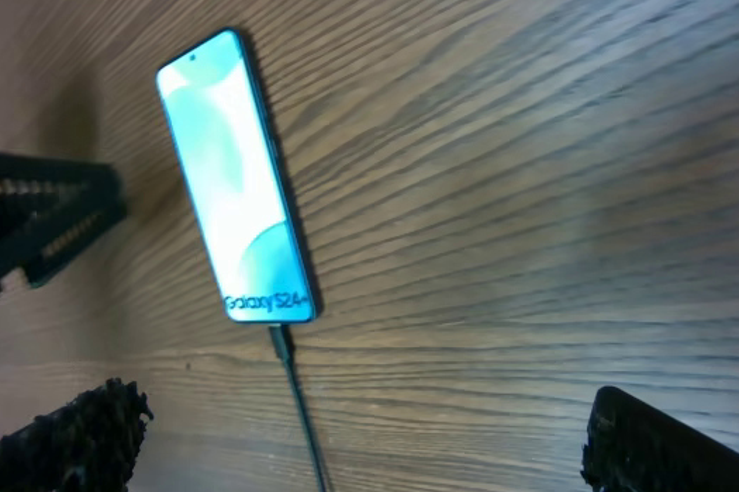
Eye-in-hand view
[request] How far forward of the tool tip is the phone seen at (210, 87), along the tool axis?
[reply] ~18.2 centimetres
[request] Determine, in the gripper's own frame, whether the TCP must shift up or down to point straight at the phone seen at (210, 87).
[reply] up
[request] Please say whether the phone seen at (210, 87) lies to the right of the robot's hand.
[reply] no
